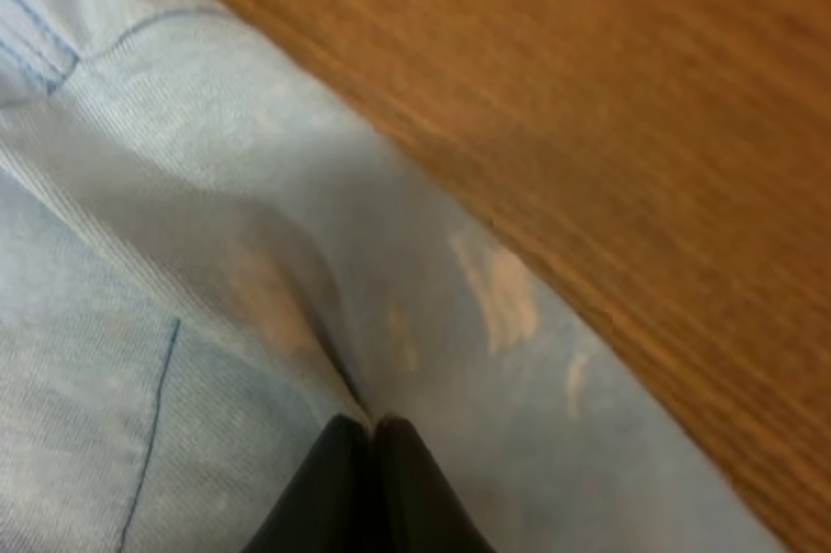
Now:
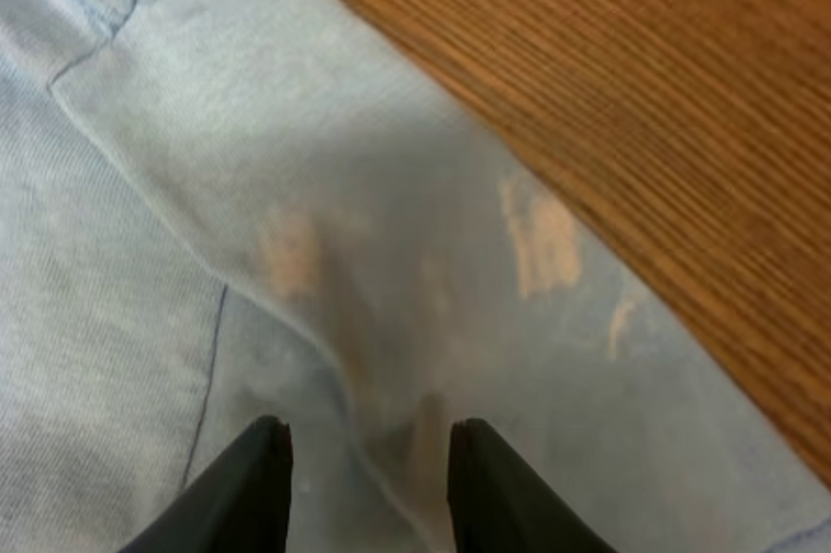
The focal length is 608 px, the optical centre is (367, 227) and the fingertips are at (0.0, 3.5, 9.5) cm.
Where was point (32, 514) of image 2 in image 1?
out of view
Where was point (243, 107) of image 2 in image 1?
[191, 161]
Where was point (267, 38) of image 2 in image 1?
[216, 92]
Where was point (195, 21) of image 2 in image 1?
[139, 76]
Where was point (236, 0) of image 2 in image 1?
[183, 56]
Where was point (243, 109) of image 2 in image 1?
[191, 162]
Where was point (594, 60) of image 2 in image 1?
[544, 115]
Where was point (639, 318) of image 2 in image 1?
[594, 371]
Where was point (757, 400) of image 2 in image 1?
[710, 451]
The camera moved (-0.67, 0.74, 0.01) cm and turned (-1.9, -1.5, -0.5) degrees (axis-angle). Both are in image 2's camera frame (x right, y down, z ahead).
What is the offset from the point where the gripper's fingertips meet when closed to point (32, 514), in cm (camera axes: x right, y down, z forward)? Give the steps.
Match in image 1: out of view, so can't triangulate
Depth ≈ 11.2 cm
Right of the camera ≈ -6.3 cm
Down from the camera ≈ 5.4 cm
From the fingertips = (right, down, depth) - fingertips = (-6.3, 5.4, 11.2) - (0.0, 3.5, 9.5) = (-6.3, 1.9, 1.7) cm
Between the fingers? no
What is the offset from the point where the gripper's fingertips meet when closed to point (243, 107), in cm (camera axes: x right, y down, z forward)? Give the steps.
Match in image 1: (191, 161)
Lens distortion: small
Without the rotation = (191, 161) rotated by (1.9, 1.5, 0.5) degrees = (208, 140)
Parallax in x = 208 - 243 = -35 px
Pixels from centre = 208 - 367 = -159 px
Depth = (focal length × move right - pixels from centre × move ahead) / parallax = (608 × (-0.67) - (-159) × 0.01) / (-35) = (-407.36 - (-1.59)) / (-35) = -405.77 / (-35) = 11.6 cm
Right of the camera = (x - centre x) × depth / focal length = (243 - 367) × 11.6 / 608 = -2.4 cm
Down from the camera = (y - centre y) × depth / focal length = (107 - 227) × 11.6 / 608 = -2.3 cm
From the fingertips = (right, down, depth) - fingertips = (-2.4, -2.3, 11.6) - (0.0, 3.5, 9.5) = (-2.4, -5.8, 2.1) cm
Between the fingers? no
